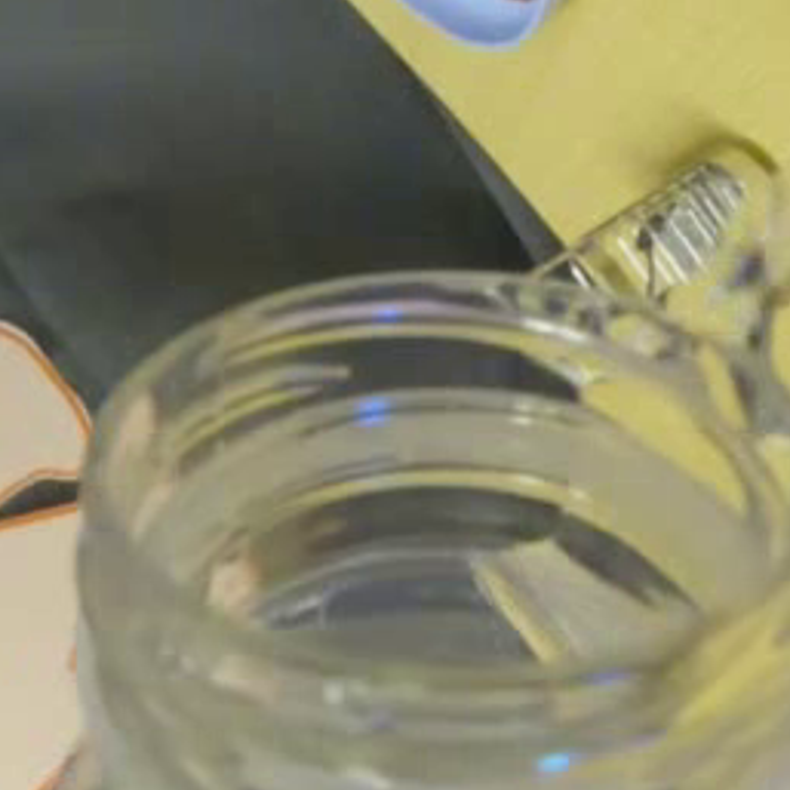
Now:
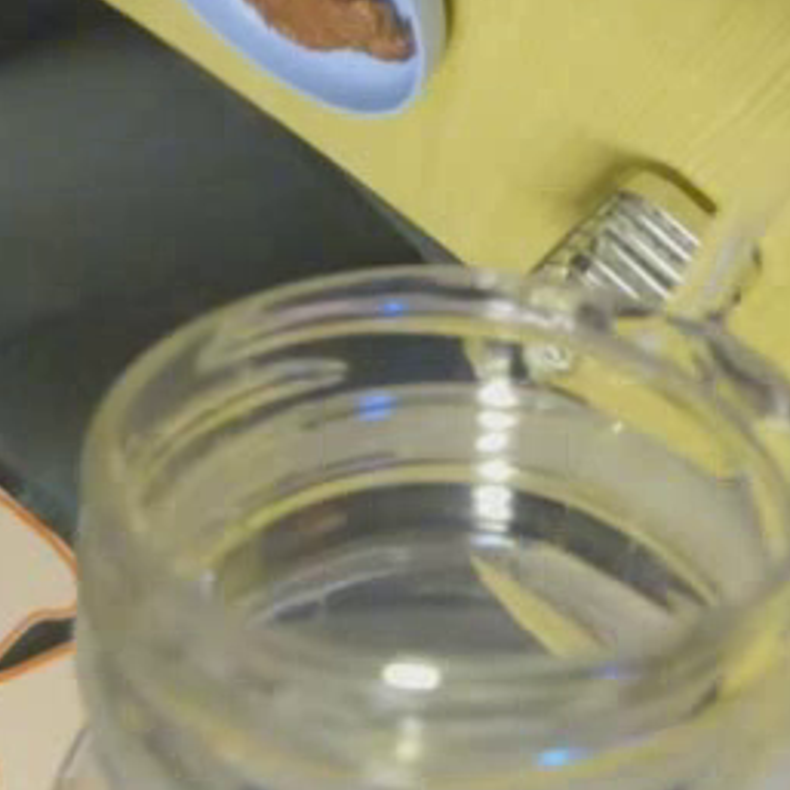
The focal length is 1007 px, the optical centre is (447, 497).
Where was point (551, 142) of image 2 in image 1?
[651, 105]
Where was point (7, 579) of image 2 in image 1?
[21, 431]
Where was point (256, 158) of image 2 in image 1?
[357, 72]
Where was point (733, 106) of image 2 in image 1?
out of view
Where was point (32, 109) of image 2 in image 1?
out of view
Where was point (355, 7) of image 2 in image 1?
out of view
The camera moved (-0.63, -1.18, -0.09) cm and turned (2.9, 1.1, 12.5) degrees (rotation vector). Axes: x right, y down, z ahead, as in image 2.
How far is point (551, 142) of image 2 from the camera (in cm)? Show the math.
Same point in image 1: (651, 105)
Lens distortion: too large to triangulate
Depth by eye: about 43.8 cm
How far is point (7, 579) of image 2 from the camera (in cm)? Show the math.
Same point in image 1: (21, 431)
Lens distortion: too large to triangulate
Depth by eye: about 69.3 cm
